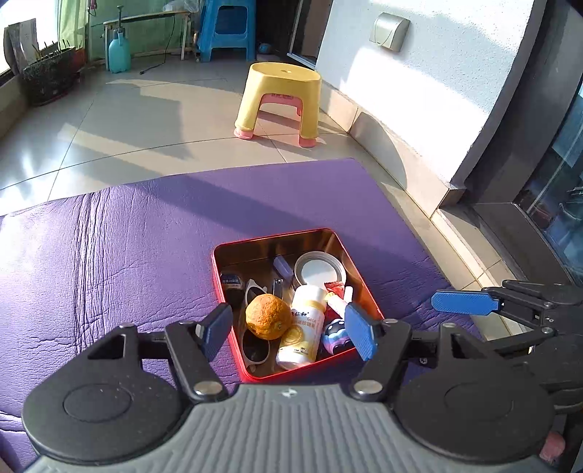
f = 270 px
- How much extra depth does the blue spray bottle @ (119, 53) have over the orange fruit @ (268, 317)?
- about 71.0 centimetres
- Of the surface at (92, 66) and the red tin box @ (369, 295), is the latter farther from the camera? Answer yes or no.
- no
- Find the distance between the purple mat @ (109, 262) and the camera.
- about 36.7 centimetres
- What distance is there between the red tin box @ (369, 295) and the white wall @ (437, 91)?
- about 53.1 centimetres
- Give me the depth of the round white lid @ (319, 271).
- about 39.5 centimetres
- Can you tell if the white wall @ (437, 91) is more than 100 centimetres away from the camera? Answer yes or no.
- no
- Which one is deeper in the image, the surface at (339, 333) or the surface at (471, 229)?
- the surface at (471, 229)
